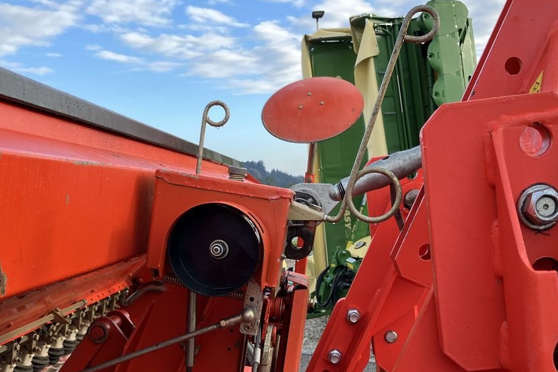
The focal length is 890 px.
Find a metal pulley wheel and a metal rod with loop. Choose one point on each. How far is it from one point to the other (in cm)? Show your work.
Metal pulley wheel: pixel (213, 248), depth ≈ 134.3 cm
Metal rod with loop: pixel (371, 124), depth ≈ 133.7 cm
Difference across the image ≈ 30.4 cm
Depth difference = 134.3 − 133.7 = 0.6 cm
Distance = √(difference across the image² + depth difference²) = √(30.4² + 0.6²) = 30.4 cm
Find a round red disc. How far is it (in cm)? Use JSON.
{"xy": [312, 109], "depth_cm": 171.7}
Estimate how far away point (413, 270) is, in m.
2.126
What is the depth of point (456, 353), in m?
1.270
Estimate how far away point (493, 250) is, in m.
1.228
